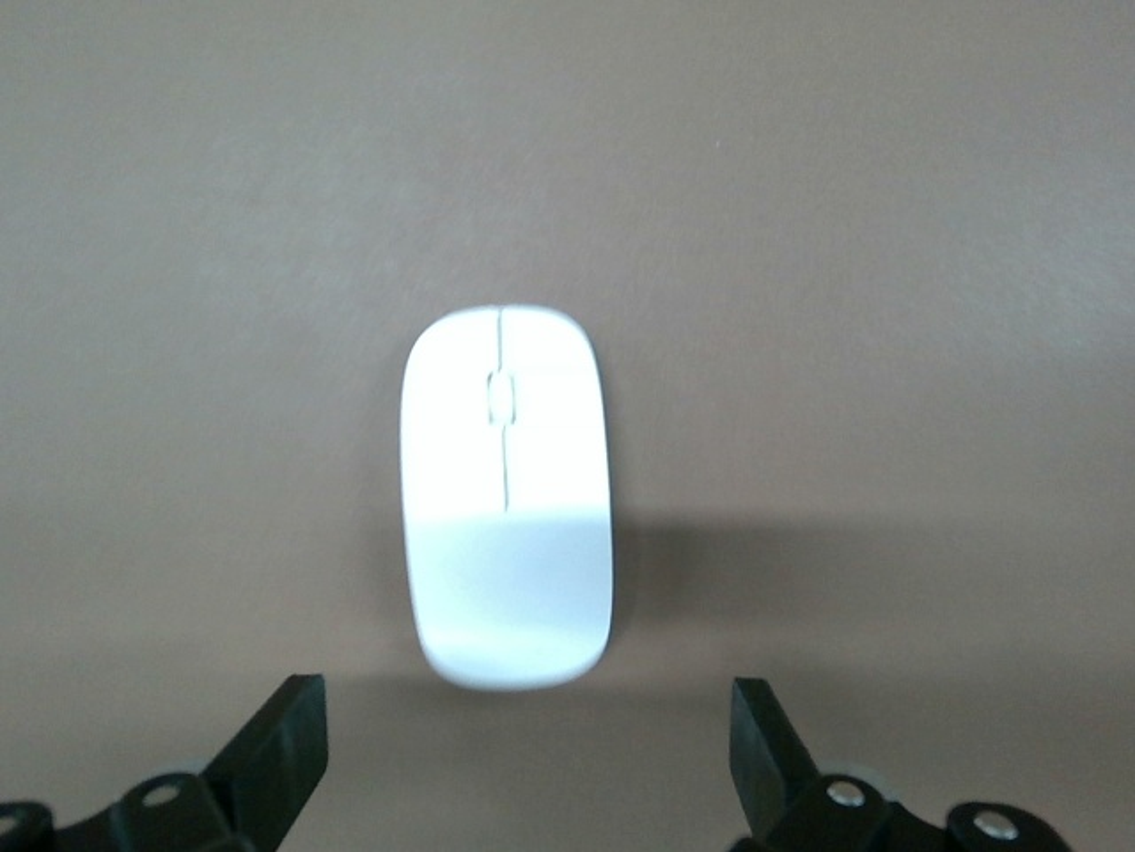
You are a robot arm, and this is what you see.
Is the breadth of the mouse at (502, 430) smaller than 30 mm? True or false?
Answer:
False.
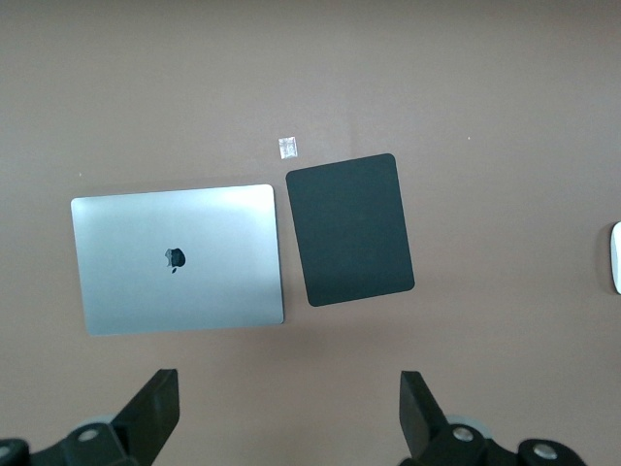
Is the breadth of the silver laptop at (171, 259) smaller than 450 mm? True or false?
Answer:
True.
